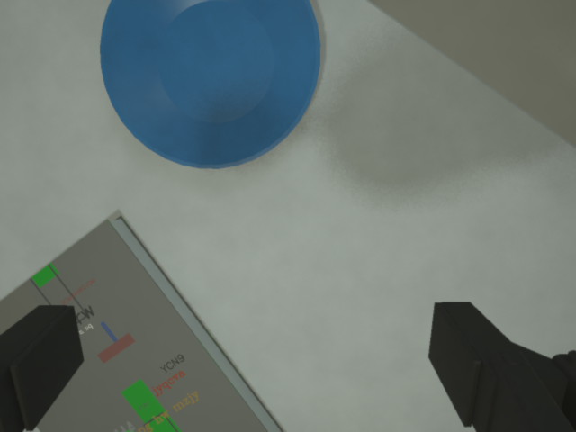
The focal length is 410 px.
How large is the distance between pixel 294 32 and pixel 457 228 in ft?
0.606

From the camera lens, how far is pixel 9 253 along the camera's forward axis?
1.120ft

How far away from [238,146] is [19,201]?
189 mm

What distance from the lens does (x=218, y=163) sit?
29.5 centimetres

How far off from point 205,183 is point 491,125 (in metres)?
0.216

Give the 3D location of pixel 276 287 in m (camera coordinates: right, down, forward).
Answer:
(-0.009, 0.057, 0.327)

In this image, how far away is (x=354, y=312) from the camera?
12.79 inches

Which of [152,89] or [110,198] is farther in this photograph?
[110,198]

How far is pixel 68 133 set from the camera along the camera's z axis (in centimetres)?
32.4

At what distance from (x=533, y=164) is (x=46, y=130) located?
0.370 metres

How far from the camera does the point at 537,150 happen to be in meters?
0.299

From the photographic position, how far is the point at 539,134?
0.297m

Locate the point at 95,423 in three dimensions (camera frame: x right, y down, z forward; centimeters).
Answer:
(-15.3, 16.6, 33.0)

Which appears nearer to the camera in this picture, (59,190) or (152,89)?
(152,89)

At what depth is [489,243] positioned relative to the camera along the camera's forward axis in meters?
0.310

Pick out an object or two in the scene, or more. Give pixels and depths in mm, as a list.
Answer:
- book (135, 346): 319 mm
- plate (210, 75): 306 mm

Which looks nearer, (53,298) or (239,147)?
(239,147)

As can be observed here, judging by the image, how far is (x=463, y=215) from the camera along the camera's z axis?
12.15 inches
